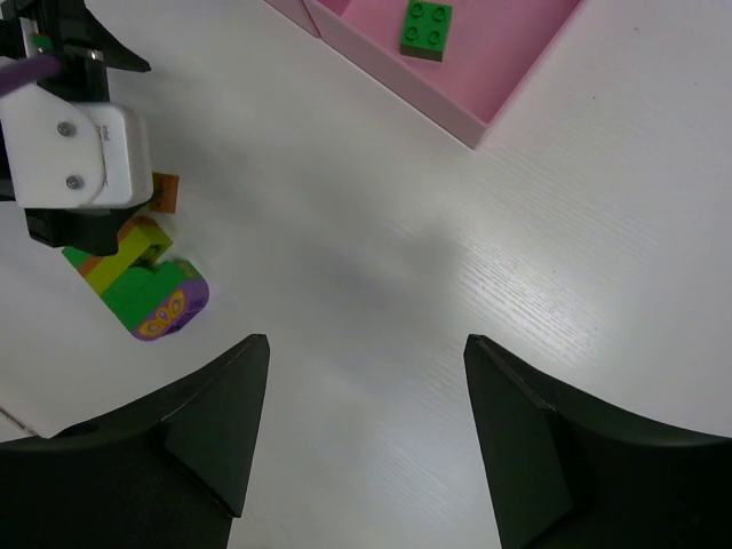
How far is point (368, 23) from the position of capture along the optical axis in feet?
1.105

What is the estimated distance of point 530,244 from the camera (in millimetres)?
339

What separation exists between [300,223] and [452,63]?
0.167 meters

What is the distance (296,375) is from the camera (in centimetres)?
37.0

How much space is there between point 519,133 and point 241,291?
9.83 inches

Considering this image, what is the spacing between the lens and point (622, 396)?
340 millimetres

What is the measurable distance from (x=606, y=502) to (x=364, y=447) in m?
0.327

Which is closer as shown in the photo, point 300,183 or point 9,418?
point 300,183

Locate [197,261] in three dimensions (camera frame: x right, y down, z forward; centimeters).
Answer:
(-14.7, -1.6, 37.2)

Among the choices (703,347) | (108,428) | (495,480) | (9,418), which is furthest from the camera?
(9,418)

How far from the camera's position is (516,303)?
344 millimetres

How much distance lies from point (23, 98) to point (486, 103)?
27.8cm

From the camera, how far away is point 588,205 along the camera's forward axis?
1.088 ft

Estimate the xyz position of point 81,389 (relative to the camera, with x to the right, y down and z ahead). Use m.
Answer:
(-0.260, 0.097, 0.396)

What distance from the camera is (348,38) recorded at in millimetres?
294

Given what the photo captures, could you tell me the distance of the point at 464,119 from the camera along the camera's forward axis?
0.925 ft

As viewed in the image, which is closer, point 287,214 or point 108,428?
point 108,428
